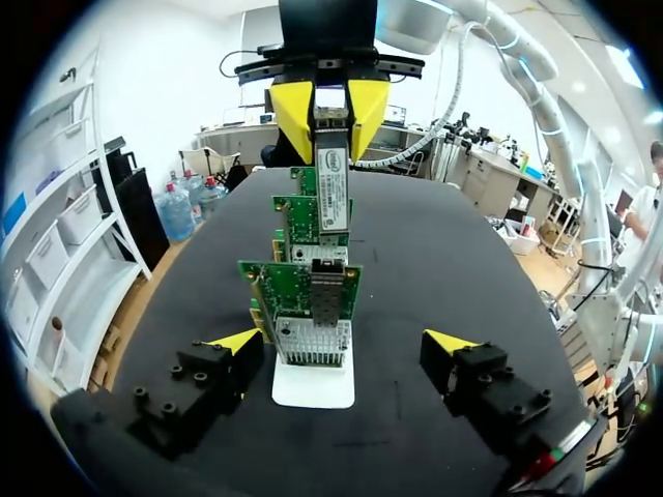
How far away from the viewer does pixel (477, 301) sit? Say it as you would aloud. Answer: twenty-nine centimetres
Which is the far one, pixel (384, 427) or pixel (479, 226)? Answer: pixel (479, 226)
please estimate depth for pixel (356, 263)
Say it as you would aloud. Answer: thirty-four centimetres
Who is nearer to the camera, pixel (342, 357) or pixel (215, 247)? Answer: pixel (342, 357)
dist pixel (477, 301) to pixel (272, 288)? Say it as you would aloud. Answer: thirty-one centimetres
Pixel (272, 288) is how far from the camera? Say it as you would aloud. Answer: twelve centimetres
